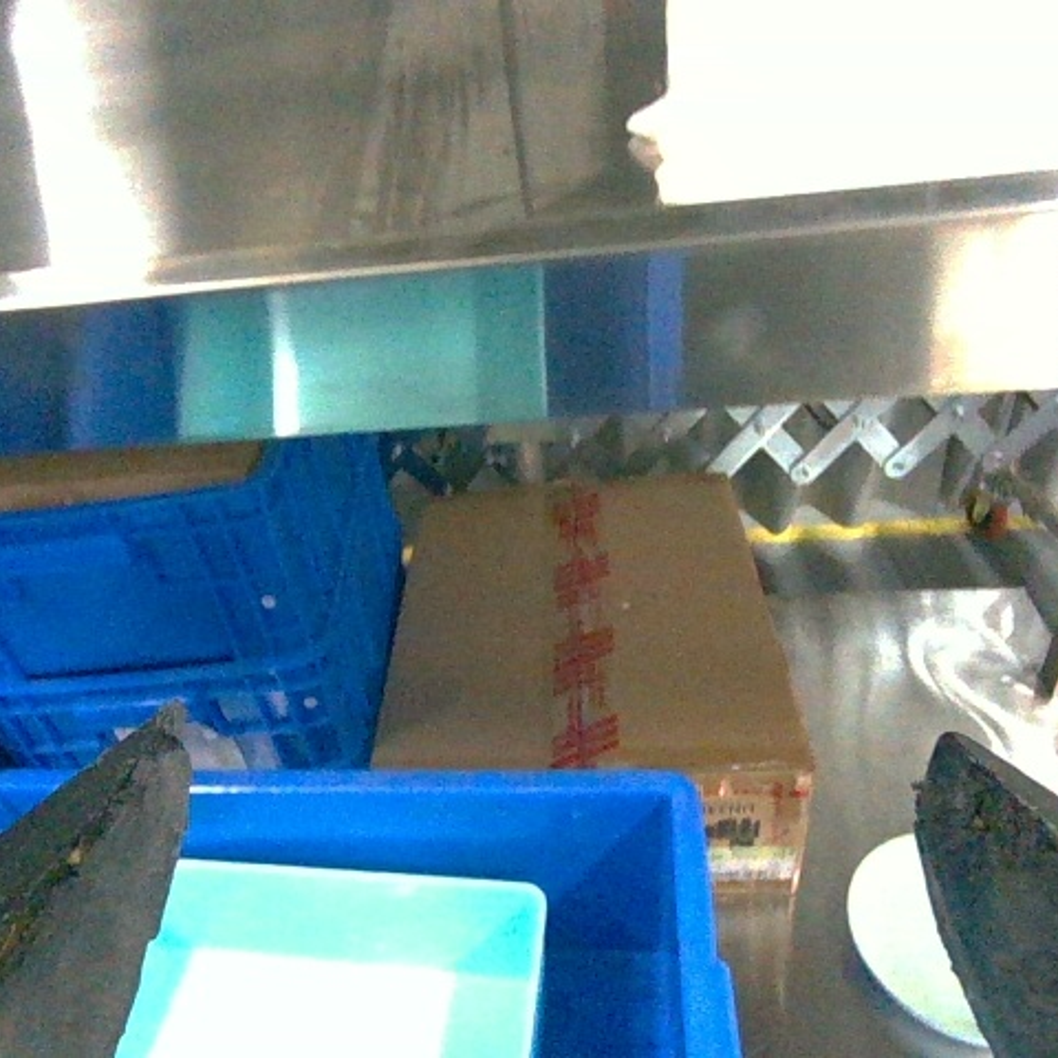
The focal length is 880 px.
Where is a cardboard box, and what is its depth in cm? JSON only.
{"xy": [585, 627], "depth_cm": 88.4}
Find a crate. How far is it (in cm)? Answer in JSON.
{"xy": [219, 574], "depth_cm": 64.8}
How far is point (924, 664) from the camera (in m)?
1.01
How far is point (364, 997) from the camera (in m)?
0.60
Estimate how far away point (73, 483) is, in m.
0.64
